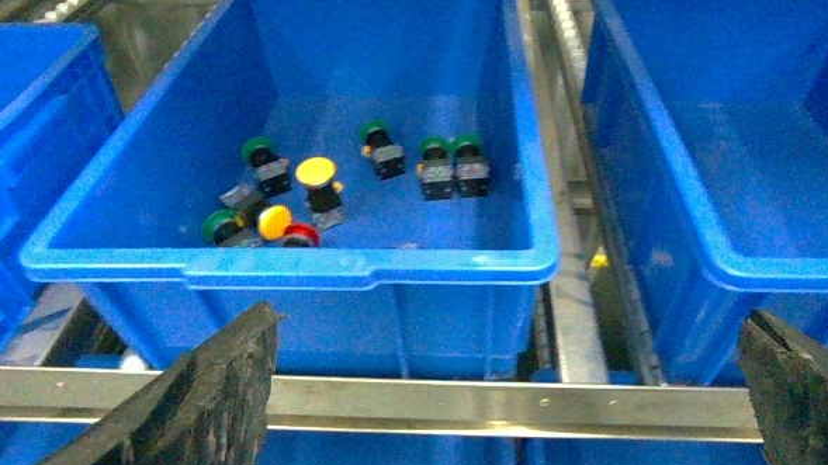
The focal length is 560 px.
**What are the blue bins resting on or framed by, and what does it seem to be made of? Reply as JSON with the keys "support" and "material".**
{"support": "frame of rails", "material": "metal"}

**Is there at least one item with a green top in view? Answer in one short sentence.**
Yes, there are several items with green tops.

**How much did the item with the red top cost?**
Can't tell from the photo.

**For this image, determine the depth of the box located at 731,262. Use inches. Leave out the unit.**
14.3

